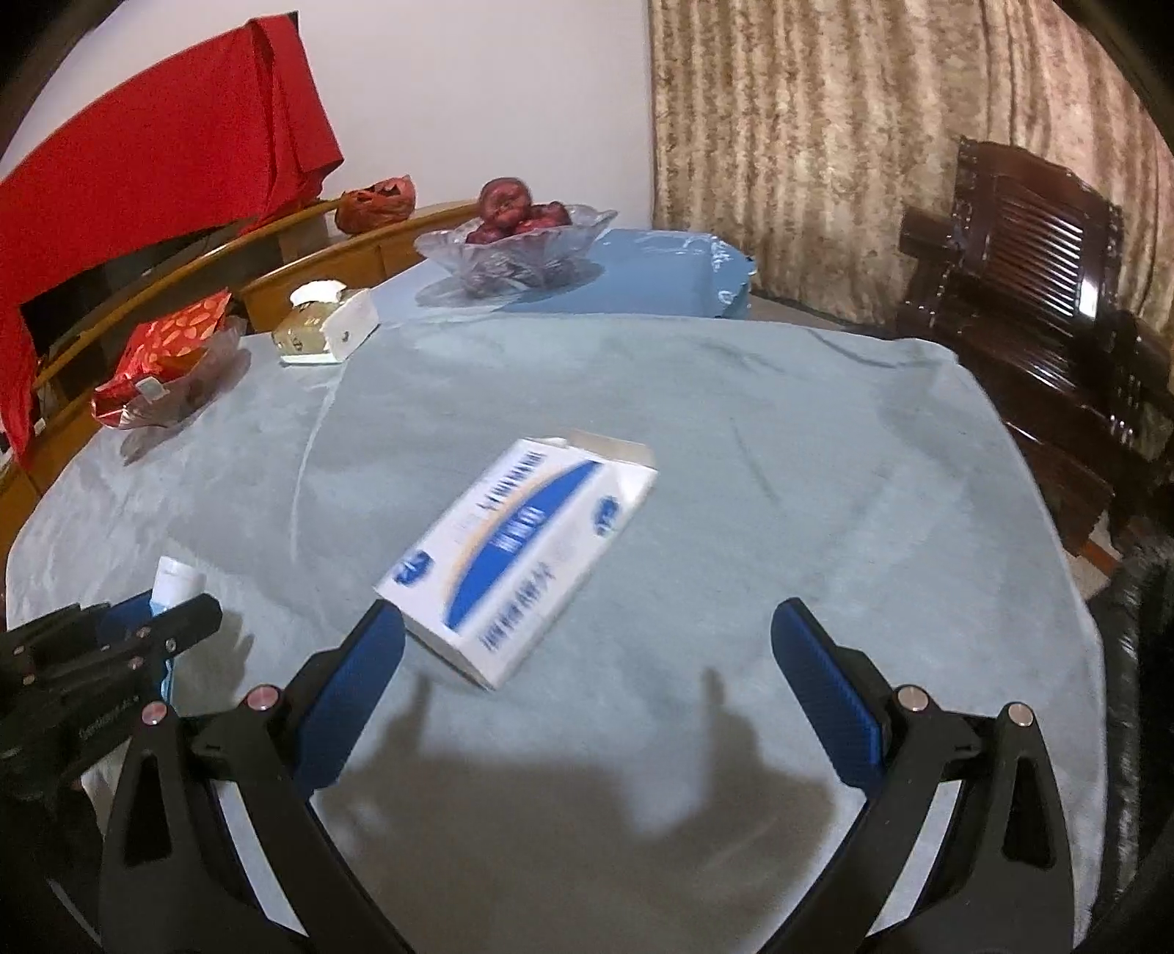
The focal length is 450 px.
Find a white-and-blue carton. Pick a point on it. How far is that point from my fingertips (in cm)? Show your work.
Where the fingertips would meet: at (593, 604), depth ≈ 12.9 cm
White-and-blue carton: at (514, 558), depth ≈ 16.0 cm
Forward = object depth − fingertip depth = 16.0 − 12.9 = 3.1 cm
Right of the fingertips ≈ -2.8 cm
Down from the fingertips ≈ -0.8 cm
Straight-line distance = √(forward² + right² + down²) = √(3.1² + (-2.8)² + (-0.8)²) = 4.3 cm
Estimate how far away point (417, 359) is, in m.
0.389
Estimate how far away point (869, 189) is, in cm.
128.5
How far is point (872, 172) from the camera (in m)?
1.227
